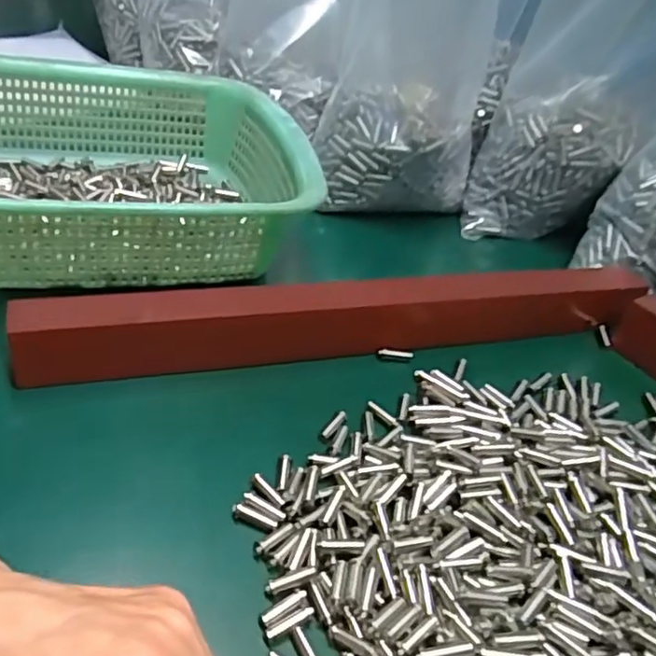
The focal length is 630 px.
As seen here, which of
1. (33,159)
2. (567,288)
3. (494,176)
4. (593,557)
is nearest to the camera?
(593,557)

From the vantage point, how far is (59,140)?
0.490 metres

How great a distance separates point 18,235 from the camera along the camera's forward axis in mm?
331

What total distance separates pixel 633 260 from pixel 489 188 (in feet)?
0.424

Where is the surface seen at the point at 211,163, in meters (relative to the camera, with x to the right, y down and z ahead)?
(-0.101, -0.140, 0.534)

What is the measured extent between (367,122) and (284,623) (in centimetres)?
38.0

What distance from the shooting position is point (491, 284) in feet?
1.321

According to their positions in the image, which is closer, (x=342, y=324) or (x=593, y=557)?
(x=593, y=557)

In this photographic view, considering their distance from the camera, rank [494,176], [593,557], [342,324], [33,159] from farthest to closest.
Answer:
[494,176]
[33,159]
[342,324]
[593,557]

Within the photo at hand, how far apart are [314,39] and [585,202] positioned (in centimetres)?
27.7

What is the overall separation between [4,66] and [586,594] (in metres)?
0.498

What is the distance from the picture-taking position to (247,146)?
0.510 meters

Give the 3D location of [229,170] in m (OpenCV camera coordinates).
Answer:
(-0.085, -0.133, 0.530)

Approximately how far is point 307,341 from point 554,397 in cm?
14.8

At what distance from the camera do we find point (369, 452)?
1.036 feet

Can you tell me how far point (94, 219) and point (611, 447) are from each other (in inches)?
11.95

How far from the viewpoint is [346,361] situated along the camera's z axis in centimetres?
38.3

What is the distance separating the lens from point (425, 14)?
49.8cm

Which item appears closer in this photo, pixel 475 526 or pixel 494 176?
pixel 475 526

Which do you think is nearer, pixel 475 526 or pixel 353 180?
pixel 475 526

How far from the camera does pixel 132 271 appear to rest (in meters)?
0.374

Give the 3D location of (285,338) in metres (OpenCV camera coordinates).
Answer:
(-0.025, 0.006, 0.356)

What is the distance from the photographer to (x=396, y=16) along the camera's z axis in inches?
20.13
